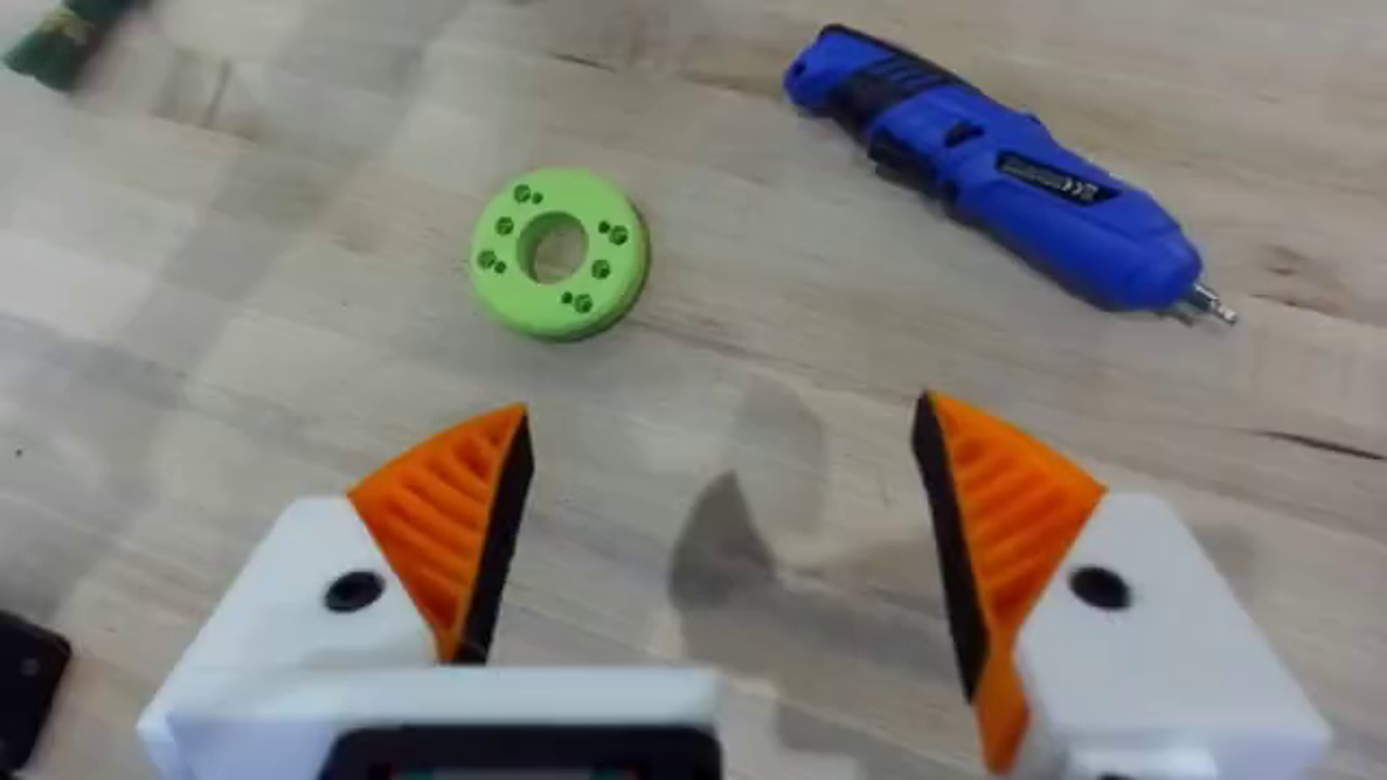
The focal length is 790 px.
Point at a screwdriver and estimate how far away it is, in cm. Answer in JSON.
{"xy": [997, 167], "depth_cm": 35.4}
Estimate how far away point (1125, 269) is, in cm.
34.2
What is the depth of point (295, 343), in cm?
43.6
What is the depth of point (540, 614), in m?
0.387
